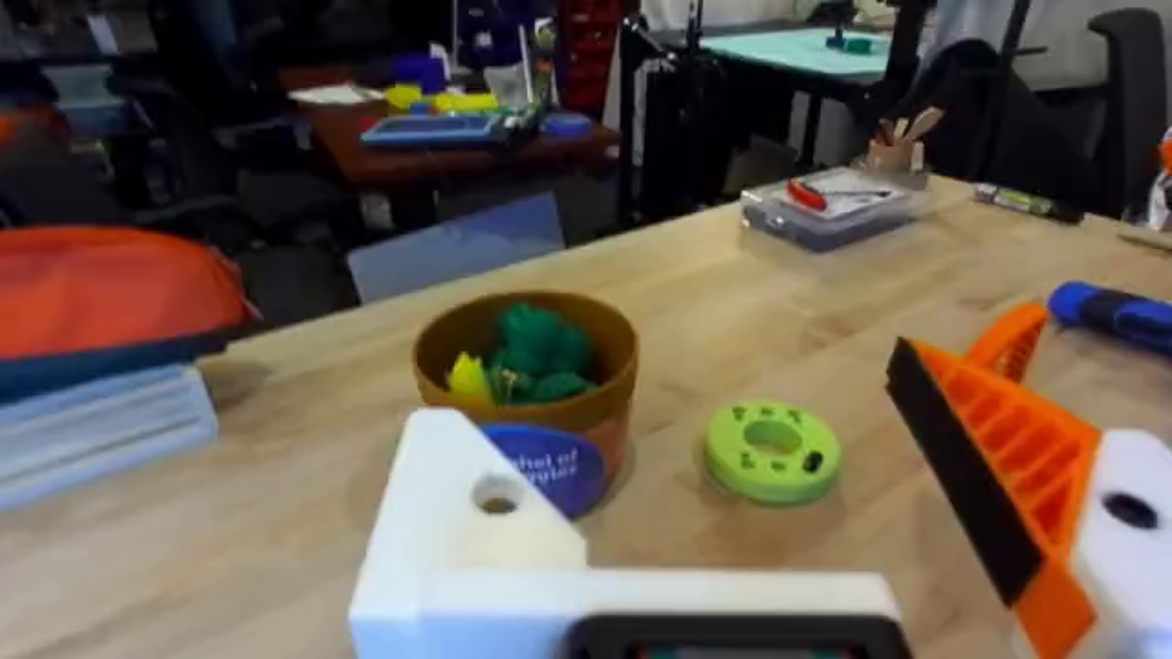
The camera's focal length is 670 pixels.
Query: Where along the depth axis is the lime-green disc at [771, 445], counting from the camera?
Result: Approximately 18.3in.
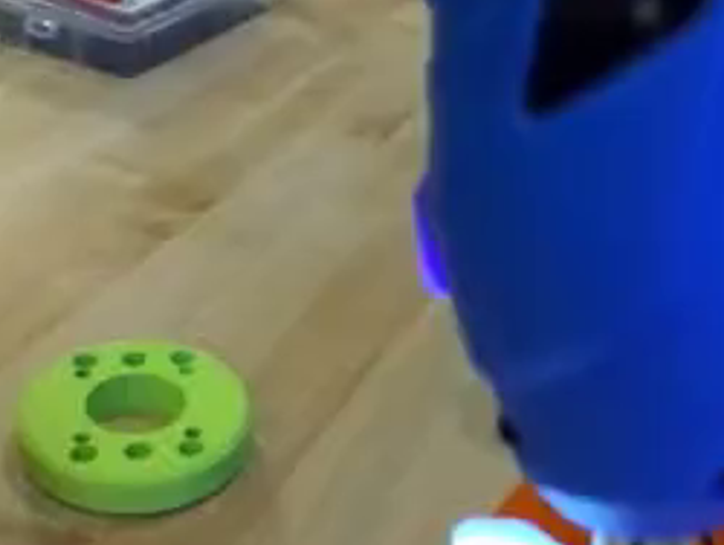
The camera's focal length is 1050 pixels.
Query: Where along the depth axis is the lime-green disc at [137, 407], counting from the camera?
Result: Approximately 16.7in.
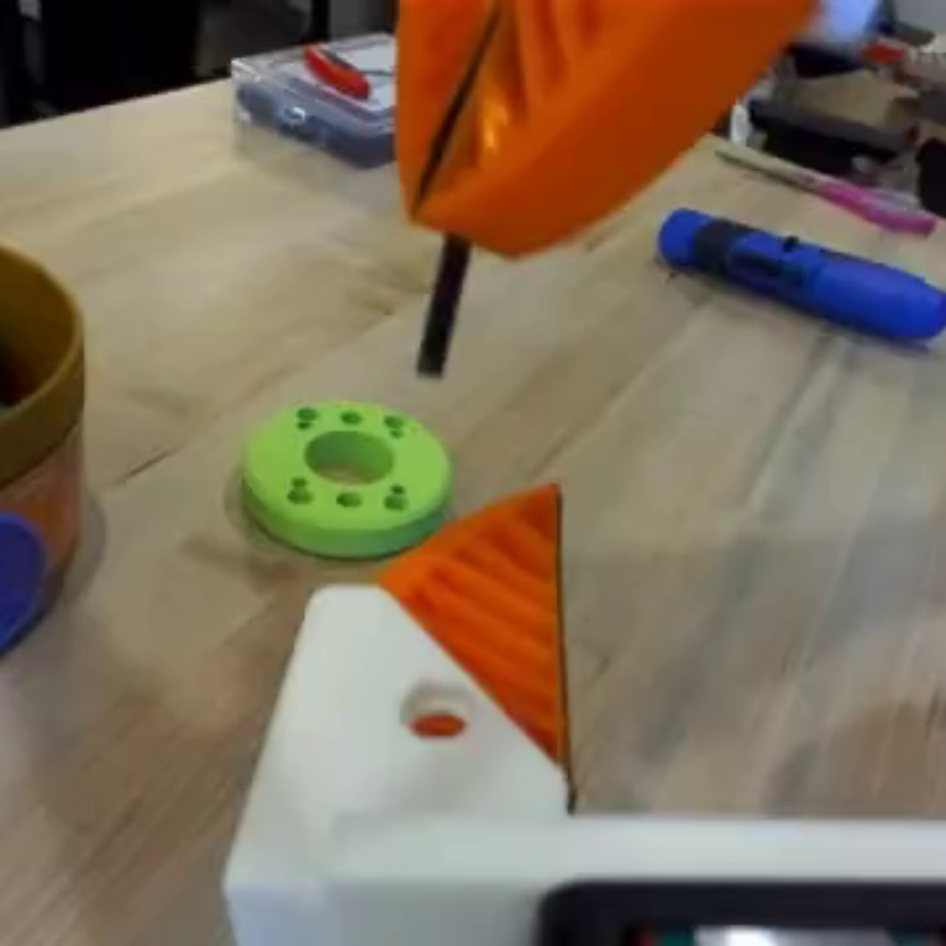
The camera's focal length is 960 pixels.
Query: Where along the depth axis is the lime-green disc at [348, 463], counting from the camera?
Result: Approximately 16.8in.
